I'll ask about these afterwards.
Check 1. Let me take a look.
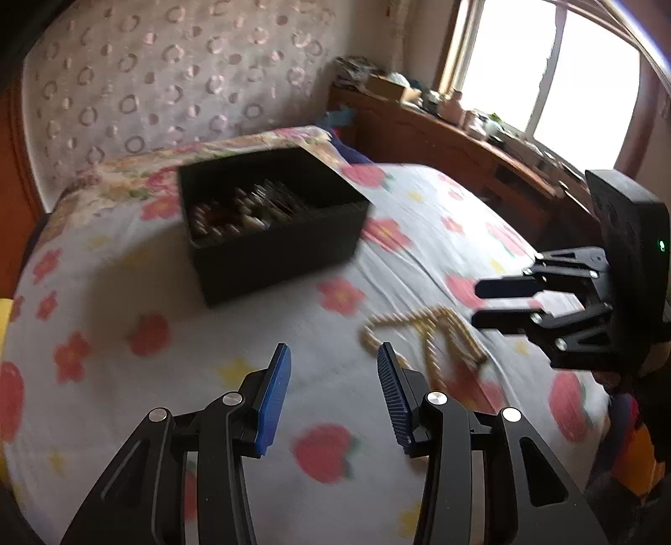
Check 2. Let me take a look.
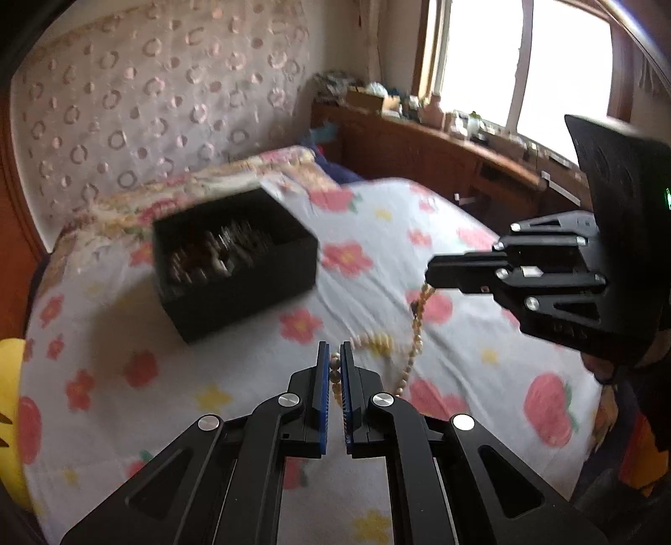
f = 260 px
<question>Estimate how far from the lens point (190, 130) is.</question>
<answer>It's roughly 139.8 centimetres from the lens.</answer>
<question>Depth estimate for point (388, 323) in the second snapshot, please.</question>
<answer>Maybe 21.6 centimetres.</answer>
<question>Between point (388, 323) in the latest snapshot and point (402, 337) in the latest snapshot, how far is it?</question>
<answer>roughly 1.7 centimetres</answer>
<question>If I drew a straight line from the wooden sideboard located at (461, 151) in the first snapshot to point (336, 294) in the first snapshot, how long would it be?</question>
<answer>136.0 centimetres</answer>
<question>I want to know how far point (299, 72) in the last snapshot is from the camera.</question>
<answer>Roughly 152.4 centimetres from the viewpoint.</answer>
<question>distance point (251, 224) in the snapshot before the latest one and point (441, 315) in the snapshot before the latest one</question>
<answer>Looks like 16.5 centimetres.</answer>
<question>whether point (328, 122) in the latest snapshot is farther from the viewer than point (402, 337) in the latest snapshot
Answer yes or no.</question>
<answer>yes</answer>
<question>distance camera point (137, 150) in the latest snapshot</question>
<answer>The camera is 121.9 centimetres from point (137, 150) in the latest snapshot.</answer>
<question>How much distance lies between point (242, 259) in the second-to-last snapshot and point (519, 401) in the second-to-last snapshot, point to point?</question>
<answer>The distance is about 22.7 centimetres.</answer>
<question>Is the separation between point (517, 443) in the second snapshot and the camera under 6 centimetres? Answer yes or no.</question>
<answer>no</answer>
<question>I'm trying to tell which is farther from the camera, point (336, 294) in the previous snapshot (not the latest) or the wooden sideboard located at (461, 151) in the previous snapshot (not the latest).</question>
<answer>The farther one is the wooden sideboard located at (461, 151) in the previous snapshot (not the latest).</answer>
